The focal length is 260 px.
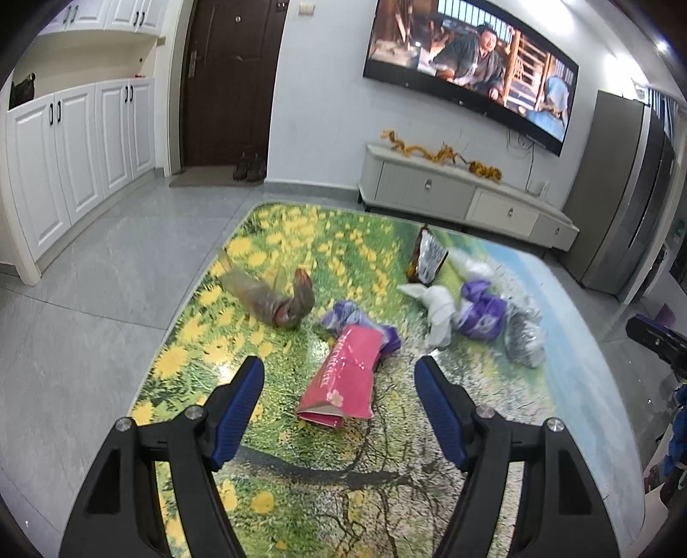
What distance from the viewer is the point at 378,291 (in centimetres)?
28.6

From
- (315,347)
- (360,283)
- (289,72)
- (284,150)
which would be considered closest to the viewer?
(315,347)

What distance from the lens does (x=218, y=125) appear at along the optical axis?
5.796ft

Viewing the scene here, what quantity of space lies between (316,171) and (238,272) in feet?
4.972

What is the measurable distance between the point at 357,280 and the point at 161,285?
948mm

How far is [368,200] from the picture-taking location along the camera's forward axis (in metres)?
1.382

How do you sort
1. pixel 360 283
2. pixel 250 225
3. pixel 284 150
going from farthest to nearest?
pixel 284 150, pixel 250 225, pixel 360 283

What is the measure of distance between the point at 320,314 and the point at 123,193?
211.7cm

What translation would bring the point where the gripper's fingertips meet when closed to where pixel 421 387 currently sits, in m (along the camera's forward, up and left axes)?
(-0.028, -0.007, -0.035)

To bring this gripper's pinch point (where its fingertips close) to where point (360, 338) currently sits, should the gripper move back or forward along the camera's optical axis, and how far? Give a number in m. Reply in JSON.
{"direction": "forward", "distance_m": 0.055}

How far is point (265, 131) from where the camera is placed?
1822mm

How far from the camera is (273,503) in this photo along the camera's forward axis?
4.66 inches

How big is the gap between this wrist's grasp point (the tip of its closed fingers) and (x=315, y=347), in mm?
92

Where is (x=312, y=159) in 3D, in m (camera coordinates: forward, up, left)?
(1.491, 0.804, 0.172)

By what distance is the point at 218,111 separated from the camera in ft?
5.514

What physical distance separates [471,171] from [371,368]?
1690mm

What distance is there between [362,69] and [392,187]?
2.450 ft

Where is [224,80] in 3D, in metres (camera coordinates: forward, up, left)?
(1.504, 1.712, 0.947)

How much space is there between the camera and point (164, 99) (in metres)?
1.355

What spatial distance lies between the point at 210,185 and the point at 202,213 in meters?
0.489

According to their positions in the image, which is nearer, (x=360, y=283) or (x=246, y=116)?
(x=360, y=283)

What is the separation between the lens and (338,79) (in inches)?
45.21

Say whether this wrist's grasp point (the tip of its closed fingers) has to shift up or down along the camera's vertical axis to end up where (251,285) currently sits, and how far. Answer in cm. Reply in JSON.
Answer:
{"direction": "up", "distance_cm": 3.8}

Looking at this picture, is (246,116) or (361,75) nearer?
(361,75)

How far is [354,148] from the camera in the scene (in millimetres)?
1446

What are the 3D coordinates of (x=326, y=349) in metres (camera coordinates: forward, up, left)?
(0.219, -0.051, 0.011)

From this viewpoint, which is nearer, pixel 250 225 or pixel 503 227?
pixel 250 225
